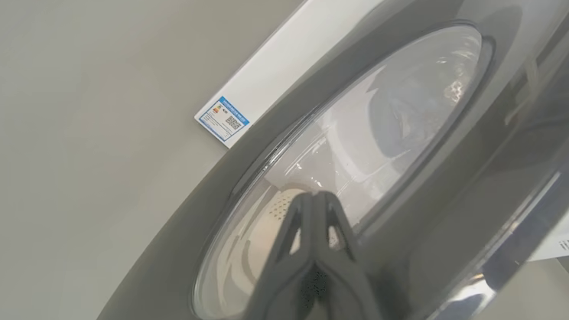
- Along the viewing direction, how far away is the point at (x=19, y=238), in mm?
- Approximately 565 millimetres.
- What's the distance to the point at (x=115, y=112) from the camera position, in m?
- 0.69 metres.
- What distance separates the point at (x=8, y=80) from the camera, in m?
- It's roughly 0.61 metres from the lens.
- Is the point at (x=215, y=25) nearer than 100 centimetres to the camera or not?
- yes
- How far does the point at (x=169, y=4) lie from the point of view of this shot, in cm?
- Around 81 centimetres.
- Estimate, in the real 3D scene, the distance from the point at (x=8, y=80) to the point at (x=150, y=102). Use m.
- Around 0.21 metres, point to point.
